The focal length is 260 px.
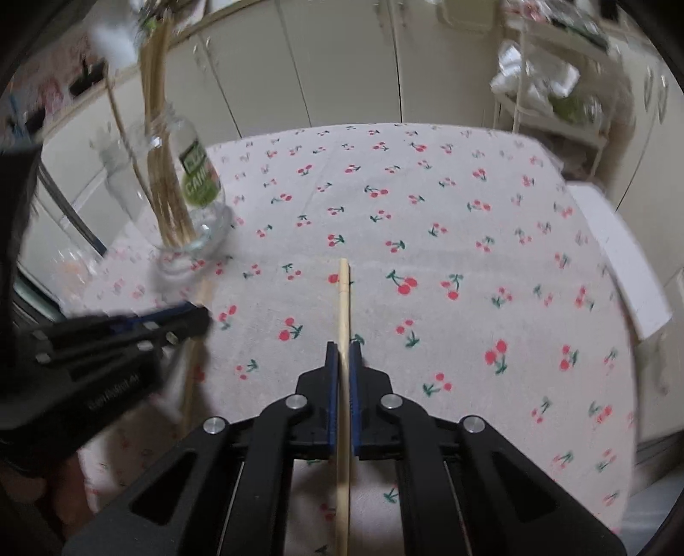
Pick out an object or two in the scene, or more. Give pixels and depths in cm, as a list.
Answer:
- jar [188, 205]: 16.3 cm

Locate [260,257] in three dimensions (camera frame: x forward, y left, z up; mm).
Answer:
(179, 59, 21)

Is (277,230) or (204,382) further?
(277,230)

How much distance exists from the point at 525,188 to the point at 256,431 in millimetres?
240

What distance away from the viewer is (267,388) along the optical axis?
0.13 m

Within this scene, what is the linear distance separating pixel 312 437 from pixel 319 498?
0.201 ft

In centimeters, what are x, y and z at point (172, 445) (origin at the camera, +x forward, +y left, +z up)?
(11.2, 10.3, -9.5)

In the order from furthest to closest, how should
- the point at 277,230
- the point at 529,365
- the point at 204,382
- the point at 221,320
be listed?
the point at 277,230
the point at 221,320
the point at 204,382
the point at 529,365

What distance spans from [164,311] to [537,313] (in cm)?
21.3

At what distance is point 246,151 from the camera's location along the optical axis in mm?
279

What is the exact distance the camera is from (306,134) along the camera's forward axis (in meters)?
0.27

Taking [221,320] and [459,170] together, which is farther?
[459,170]

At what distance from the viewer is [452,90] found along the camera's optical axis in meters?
0.66

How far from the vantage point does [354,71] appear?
70.3 cm

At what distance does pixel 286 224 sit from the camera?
19.3cm

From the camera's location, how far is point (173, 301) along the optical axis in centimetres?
17.2

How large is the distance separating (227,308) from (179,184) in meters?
0.10

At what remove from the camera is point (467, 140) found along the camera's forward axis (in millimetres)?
215
